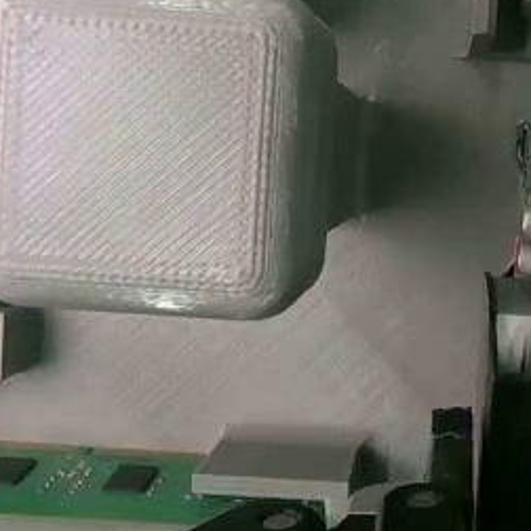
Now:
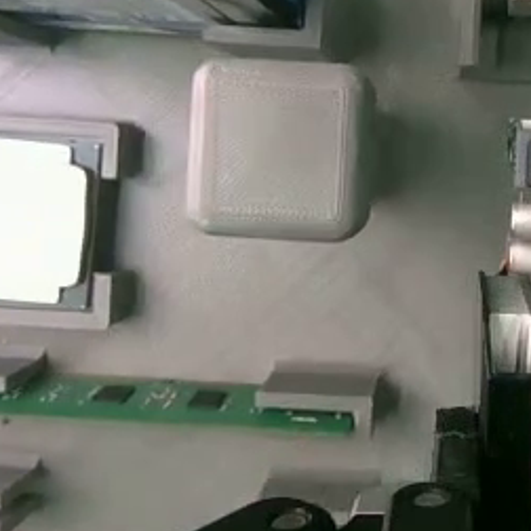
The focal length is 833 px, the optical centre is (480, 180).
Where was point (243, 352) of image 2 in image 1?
[183, 413]
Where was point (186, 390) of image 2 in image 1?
[105, 465]
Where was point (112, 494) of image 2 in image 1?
out of view
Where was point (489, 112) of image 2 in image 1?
[504, 100]
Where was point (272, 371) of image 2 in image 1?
[221, 439]
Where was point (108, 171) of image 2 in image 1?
hidden
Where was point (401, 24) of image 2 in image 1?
out of view
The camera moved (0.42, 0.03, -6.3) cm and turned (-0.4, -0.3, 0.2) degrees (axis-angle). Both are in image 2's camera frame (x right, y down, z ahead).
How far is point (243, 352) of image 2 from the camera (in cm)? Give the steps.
In image 1: (183, 413)
Lens distortion: small
Corrected for the turn = (183, 413) rotated by (0.4, 0.3, -0.2) degrees = (189, 407)
Parallax in y = 407 - 352 = 55 px
Pixels from centre = 407 - 180 = 227 px
Depth = (focal length * move down - pixels from centre * move ahead) / parallax = (833 * 0.03 - 227 * (-6.3)) / 55 = (24.99 - (-1430.1)) / 55 = 1455.09 / 55 = 26.5 cm
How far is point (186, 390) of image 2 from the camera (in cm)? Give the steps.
In image 1: (105, 465)
Lens distortion: small
Corrected for the turn = (105, 465) rotated by (0.4, 0.3, -0.2) degrees = (112, 459)
Parallax in x = 112 - 186 = -74 px
Pixels from centre = 112 - 480 = -368 px
Depth = (focal length * move right - pixels from centre * move ahead) / parallax = (833 * 0.42 - (-368) * (-6.3)) / (-74) = (349.86 - 2318.4) / (-74) = -1968.54 / (-74) = 26.6 cm
